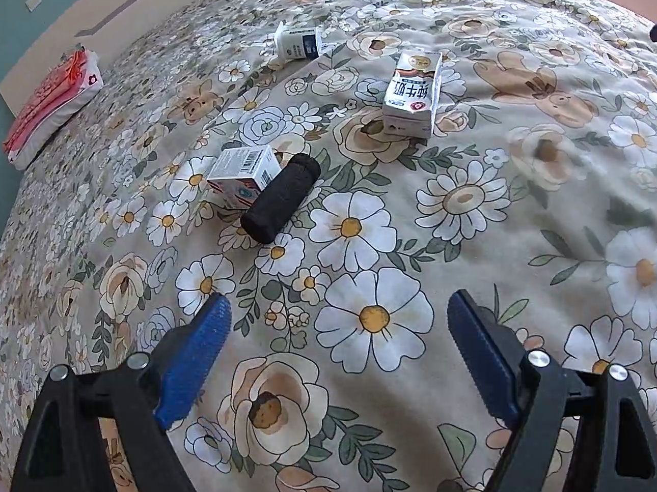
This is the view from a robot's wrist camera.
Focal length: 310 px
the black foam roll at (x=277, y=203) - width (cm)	3.2
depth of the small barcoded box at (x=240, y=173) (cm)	26.6
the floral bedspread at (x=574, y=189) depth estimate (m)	0.206
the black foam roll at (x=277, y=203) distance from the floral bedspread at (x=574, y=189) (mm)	252
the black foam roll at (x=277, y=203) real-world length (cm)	8.9
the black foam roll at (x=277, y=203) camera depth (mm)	257
